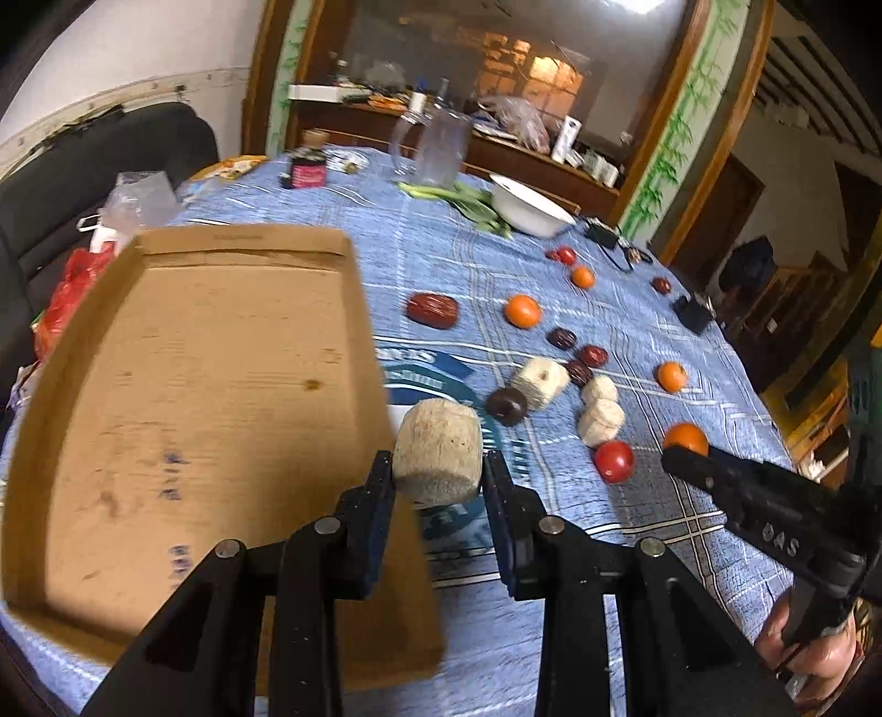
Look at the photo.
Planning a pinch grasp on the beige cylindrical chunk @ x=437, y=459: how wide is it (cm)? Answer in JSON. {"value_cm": 3.1}
